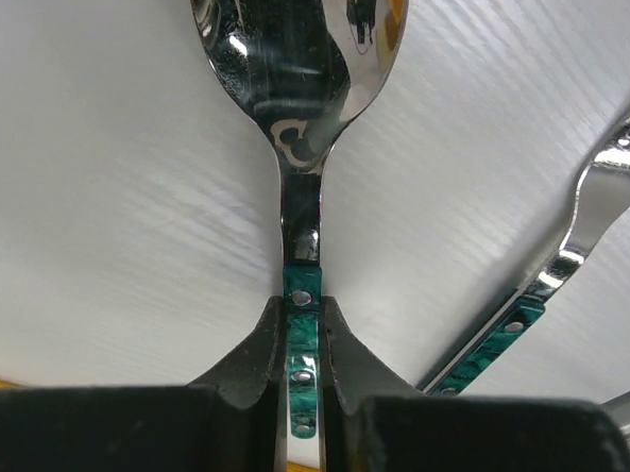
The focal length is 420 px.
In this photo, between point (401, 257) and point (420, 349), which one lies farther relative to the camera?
point (420, 349)

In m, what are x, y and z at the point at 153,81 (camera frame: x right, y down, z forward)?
(-0.041, -0.039, 0.106)

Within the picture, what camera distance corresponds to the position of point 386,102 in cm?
11.1

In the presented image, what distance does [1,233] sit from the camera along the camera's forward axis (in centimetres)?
13.3

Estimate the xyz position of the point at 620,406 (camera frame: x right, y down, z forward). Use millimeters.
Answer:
(160, 89, 212)

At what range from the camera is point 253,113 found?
0.098 meters

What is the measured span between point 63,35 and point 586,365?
232 millimetres

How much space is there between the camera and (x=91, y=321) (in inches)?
6.28

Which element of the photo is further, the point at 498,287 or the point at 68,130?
the point at 498,287

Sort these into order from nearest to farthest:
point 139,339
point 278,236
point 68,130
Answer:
point 68,130 → point 278,236 → point 139,339

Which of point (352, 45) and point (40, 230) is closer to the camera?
point (352, 45)

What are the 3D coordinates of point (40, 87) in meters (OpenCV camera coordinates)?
(-0.070, -0.038, 0.106)

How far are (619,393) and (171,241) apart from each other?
226mm

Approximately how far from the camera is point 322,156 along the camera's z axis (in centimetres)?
10.5

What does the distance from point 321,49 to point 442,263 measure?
0.286 ft

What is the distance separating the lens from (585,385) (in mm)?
198

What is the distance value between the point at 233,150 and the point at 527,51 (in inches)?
3.17

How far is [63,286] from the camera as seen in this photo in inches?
5.82

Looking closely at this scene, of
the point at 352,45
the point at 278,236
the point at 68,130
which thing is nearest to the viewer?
the point at 352,45

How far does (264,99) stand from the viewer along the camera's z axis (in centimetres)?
9.6

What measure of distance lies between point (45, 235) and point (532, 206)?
6.21 inches

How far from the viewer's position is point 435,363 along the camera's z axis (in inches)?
7.19

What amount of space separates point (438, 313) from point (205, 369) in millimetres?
102
